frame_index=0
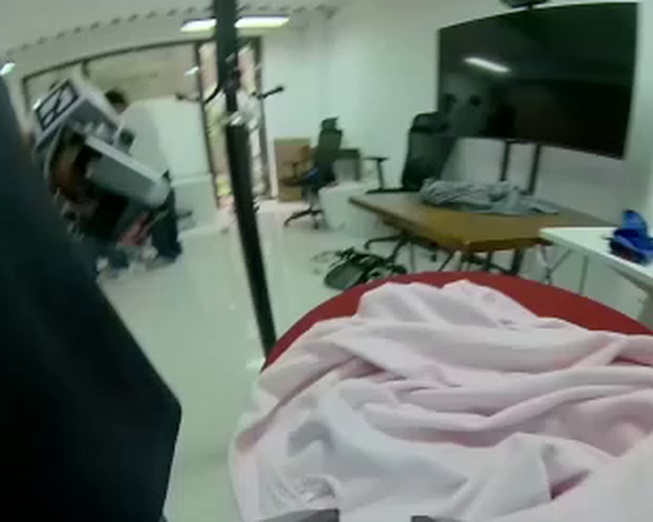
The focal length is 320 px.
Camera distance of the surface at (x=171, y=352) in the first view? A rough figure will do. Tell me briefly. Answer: Looks like 1.7 metres.
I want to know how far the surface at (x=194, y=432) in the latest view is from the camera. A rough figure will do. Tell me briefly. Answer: Around 1.1 metres.
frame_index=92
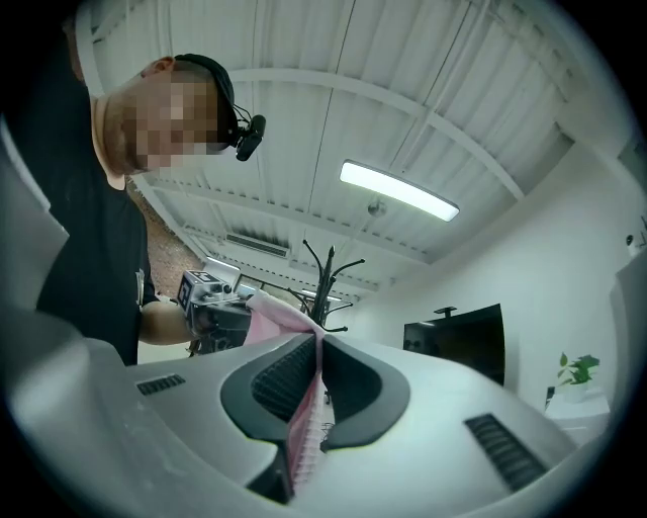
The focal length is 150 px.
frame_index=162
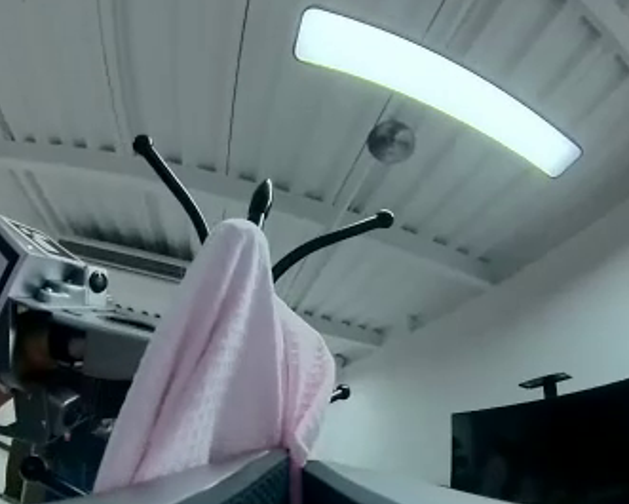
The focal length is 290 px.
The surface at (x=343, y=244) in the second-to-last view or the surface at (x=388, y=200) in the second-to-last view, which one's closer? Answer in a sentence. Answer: It looks like the surface at (x=388, y=200) in the second-to-last view is nearer.
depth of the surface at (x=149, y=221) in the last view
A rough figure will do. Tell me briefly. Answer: Approximately 2.3 metres.
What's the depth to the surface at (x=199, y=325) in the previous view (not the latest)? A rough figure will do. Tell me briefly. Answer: Maybe 0.2 metres.
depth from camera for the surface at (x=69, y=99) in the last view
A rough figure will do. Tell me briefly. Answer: Roughly 1.4 metres from the viewpoint.
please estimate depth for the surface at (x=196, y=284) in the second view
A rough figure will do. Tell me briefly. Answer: Around 0.2 metres.
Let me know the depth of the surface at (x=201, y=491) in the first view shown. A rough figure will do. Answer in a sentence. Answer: I'd say 0.9 metres.
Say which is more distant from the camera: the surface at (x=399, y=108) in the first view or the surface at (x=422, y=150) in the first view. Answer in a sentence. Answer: The surface at (x=399, y=108) in the first view lies farther out.
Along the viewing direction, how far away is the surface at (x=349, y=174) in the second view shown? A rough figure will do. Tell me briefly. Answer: Around 1.1 metres.
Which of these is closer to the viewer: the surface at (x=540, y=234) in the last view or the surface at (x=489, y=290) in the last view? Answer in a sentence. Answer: The surface at (x=540, y=234) in the last view is in front.
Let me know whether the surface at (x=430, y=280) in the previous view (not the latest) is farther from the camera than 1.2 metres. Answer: yes
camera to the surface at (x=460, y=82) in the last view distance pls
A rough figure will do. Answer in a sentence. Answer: I'd estimate 0.9 metres.
